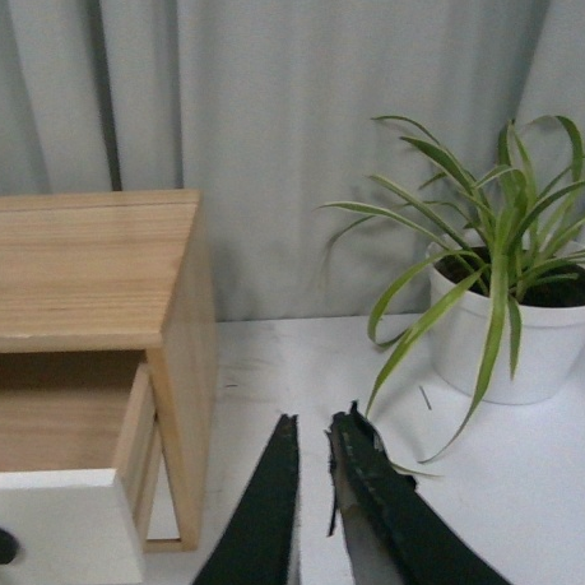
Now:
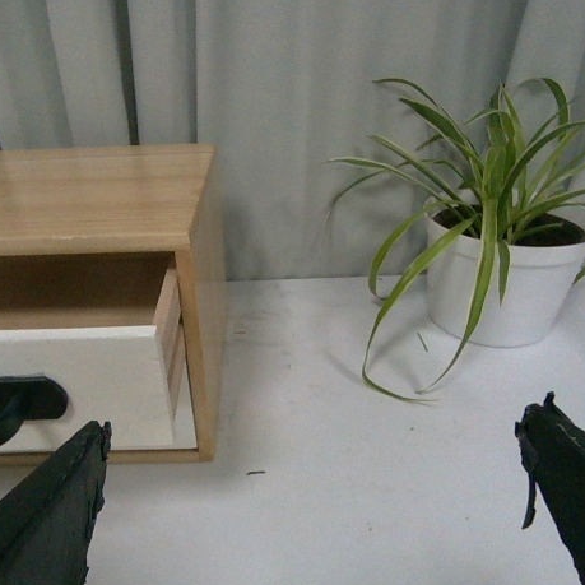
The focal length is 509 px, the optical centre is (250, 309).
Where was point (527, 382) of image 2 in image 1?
[537, 449]
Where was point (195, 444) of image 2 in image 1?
[177, 534]
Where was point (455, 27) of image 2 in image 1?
[461, 62]
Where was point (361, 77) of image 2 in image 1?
[359, 114]
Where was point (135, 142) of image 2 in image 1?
[117, 184]
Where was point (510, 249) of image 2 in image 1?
[521, 310]
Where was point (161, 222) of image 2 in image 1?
[132, 312]
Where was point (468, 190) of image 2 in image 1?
[473, 230]
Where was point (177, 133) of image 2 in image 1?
[162, 174]
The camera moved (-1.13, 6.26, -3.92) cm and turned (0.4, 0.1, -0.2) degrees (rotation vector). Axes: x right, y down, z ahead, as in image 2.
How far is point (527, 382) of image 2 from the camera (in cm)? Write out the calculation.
Same point in image 1: (537, 449)
Lens distortion: small
Corrected for the turn = (537, 449) rotated by (-0.4, -0.1, 0.2) degrees = (536, 454)
Shift in y = 454 - 382 = 72 px
Pixels from centre = 454 - 309 = 145 px
Depth = (focal length * move down - pixels from centre * move ahead) / shift = (509 * 6.26 - 145 * (-3.92)) / 72 = (3186.34 - (-568.4)) / 72 = 3754.74 / 72 = 52.1 cm
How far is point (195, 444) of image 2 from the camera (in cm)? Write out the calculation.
Same point in image 1: (177, 534)
Lens distortion: small
Corrected for the turn = (177, 534) rotated by (-0.4, -0.1, 0.2) degrees = (175, 538)
Shift in y = 538 - 444 = 94 px
Pixels from centre = 538 - 309 = 229 px
Depth = (focal length * move down - pixels from centre * move ahead) / shift = (509 * 6.26 - 229 * (-3.92)) / 94 = (3186.34 - (-897.68)) / 94 = 4084.02 / 94 = 43.4 cm
